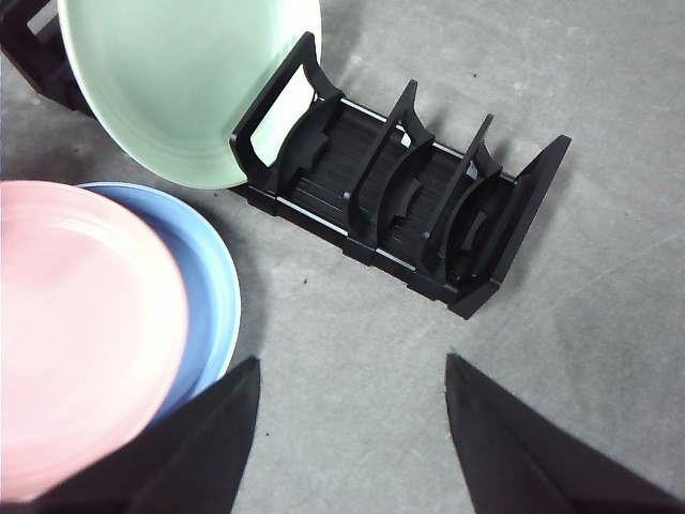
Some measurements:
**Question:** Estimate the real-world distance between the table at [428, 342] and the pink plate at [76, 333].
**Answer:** 239 mm

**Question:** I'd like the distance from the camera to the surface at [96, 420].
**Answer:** 301 mm

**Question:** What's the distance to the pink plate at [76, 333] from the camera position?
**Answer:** 322 mm

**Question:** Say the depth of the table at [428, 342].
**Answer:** 345 mm

